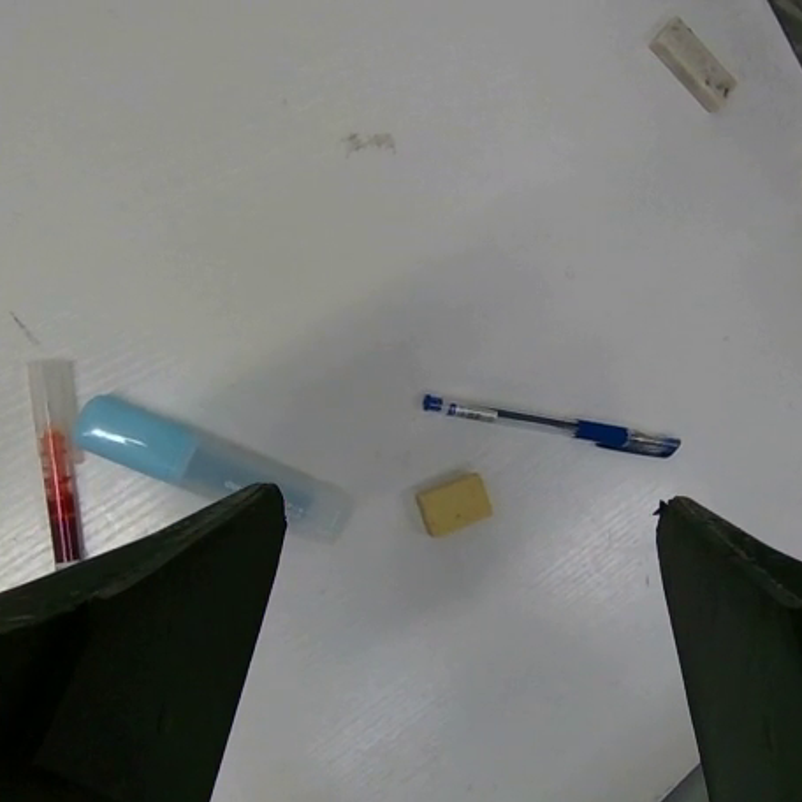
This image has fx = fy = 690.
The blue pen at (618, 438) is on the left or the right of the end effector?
For the blue pen at (618, 438), it's right.
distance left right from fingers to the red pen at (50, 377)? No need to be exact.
Looks like 18 cm to the left.
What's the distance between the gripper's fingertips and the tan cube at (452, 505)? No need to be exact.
19 cm, roughly.
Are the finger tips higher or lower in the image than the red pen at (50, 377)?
The finger tips are lower in the image.
